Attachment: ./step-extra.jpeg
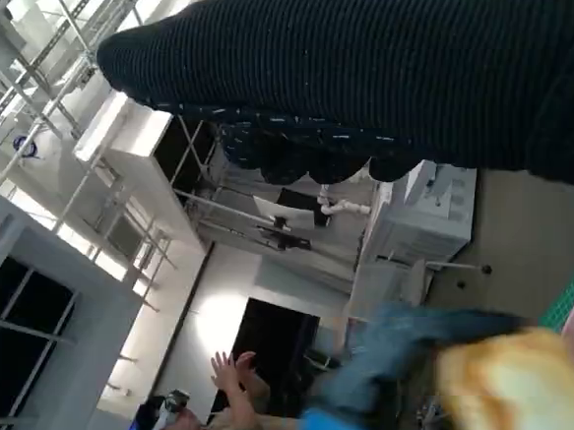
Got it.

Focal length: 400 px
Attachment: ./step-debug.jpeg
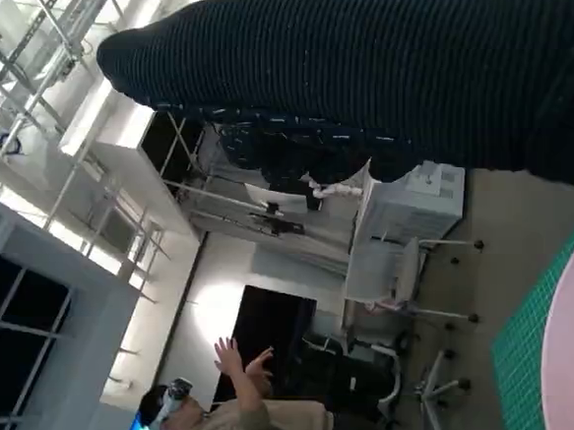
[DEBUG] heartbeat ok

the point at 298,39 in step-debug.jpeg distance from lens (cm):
9.0
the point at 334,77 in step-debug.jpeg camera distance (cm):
8.9
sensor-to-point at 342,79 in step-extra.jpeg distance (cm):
8.4
